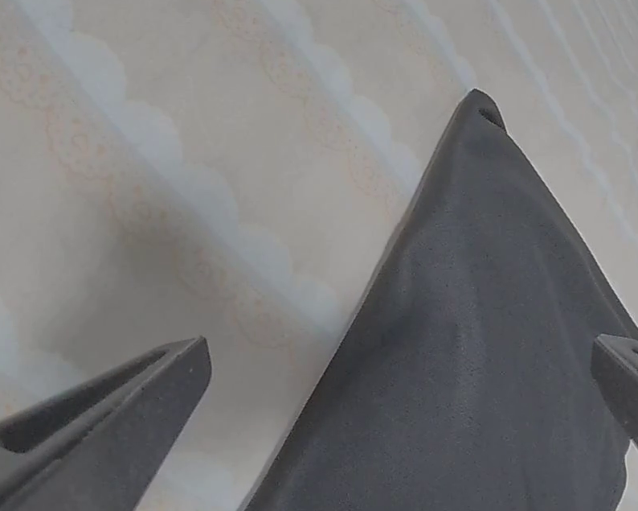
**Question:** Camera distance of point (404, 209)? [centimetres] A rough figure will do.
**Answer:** 19 centimetres

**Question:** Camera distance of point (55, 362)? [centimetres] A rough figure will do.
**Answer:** 12 centimetres

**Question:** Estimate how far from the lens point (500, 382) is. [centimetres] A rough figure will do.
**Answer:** 21 centimetres

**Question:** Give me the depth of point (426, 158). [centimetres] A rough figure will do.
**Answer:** 20 centimetres

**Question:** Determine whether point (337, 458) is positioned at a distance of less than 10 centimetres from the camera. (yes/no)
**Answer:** no

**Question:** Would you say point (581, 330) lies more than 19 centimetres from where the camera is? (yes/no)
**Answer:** yes

